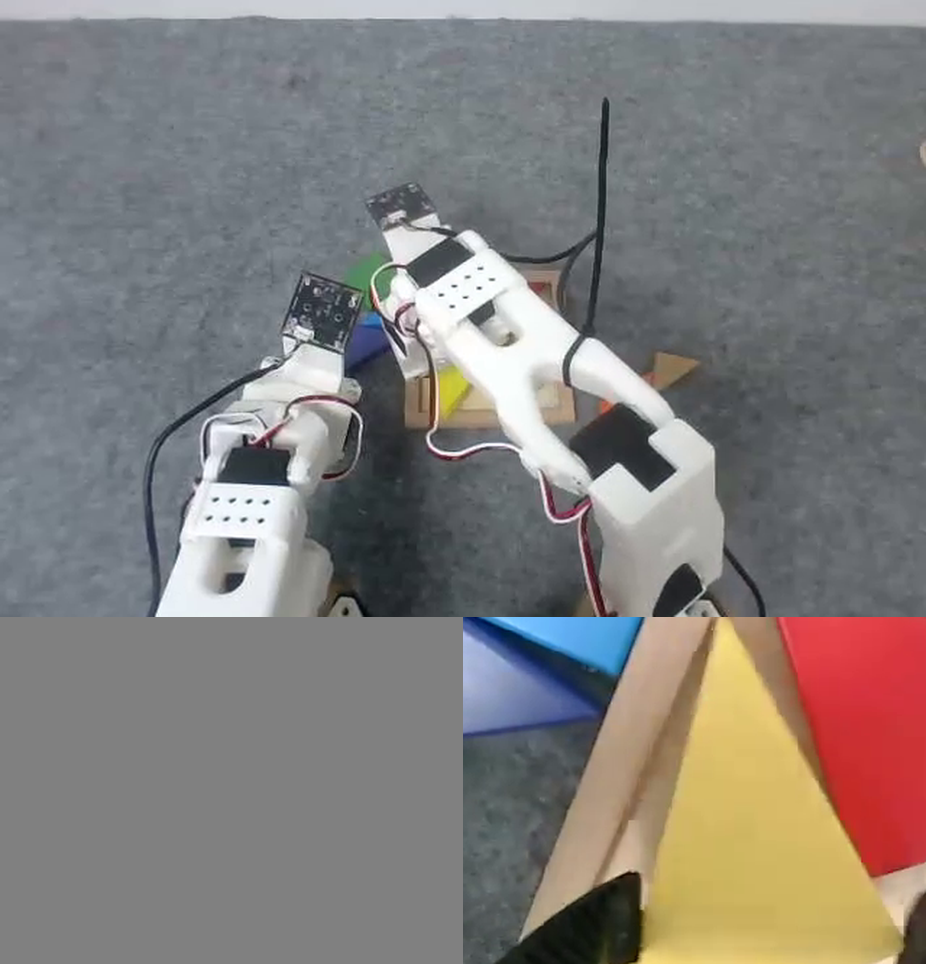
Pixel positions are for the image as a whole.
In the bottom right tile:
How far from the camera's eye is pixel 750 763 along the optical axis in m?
0.11

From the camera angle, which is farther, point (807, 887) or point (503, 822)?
point (503, 822)

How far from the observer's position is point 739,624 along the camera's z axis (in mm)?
107

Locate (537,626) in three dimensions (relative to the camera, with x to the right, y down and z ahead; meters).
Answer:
(-0.028, -0.029, 0.106)

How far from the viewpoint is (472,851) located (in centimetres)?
13.4

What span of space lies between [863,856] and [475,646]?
0.08 m

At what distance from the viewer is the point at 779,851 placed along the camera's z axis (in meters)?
0.11

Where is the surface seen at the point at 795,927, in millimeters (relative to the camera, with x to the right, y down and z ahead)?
(18, 25, 107)

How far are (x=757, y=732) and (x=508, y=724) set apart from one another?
47 mm

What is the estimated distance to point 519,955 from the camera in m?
0.10

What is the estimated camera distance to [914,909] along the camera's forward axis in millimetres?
111

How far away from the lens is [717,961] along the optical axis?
10.9 cm

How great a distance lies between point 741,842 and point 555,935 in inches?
1.42

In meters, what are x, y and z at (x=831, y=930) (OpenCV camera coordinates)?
(0.025, 0.025, 0.107)

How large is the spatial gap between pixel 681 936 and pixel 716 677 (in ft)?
0.16

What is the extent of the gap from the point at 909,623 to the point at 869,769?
0.090 ft

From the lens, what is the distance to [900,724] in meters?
0.11

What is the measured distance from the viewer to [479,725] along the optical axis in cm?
11.3

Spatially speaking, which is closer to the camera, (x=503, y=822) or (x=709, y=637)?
(x=709, y=637)

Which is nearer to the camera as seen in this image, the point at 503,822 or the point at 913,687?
the point at 913,687

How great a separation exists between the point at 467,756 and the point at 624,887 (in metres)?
0.04
